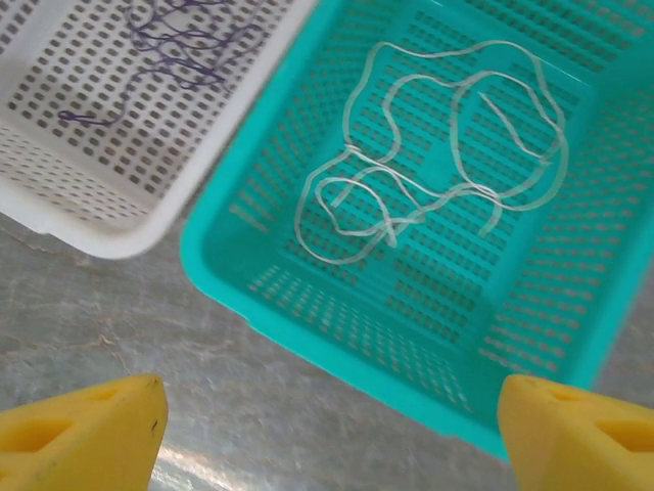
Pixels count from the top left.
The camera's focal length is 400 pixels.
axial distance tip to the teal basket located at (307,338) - 120 millimetres
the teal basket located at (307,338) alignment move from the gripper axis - left: 15 millimetres, down: 82 millimetres
